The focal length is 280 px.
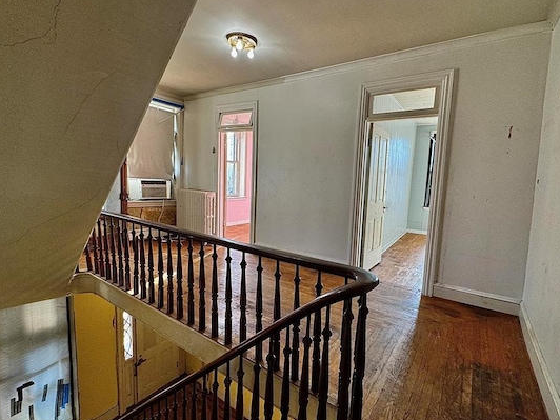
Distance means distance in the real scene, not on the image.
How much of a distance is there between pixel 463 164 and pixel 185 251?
152 inches

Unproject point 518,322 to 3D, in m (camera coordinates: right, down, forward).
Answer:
(2.06, 0.97, 2.25)

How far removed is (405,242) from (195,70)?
488cm

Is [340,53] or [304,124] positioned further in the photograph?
[304,124]

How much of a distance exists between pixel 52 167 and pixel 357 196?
2754mm

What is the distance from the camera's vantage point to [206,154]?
4.98 meters

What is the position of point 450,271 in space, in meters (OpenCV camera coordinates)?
(1.72, 0.61, 2.68)

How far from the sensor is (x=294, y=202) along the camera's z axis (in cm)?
388

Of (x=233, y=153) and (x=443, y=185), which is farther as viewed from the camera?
(x=233, y=153)

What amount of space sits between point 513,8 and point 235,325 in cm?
328

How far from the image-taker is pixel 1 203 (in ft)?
5.20

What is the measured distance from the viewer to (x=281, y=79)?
150 inches

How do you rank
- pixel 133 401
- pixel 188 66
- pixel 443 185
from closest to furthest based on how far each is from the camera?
pixel 443 185
pixel 188 66
pixel 133 401

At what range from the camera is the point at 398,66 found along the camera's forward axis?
2862 millimetres

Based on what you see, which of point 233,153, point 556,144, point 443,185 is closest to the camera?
point 556,144

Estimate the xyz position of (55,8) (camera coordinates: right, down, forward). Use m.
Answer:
(-0.75, -0.68, 1.00)

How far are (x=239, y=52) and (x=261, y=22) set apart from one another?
72cm

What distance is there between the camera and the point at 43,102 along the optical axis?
48.5 inches

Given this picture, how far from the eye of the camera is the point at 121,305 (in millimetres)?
3092

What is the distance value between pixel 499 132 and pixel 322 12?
6.11 ft

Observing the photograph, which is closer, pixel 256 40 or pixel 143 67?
pixel 143 67

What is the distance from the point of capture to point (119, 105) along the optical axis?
4.65 feet

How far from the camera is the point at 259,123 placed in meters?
4.12
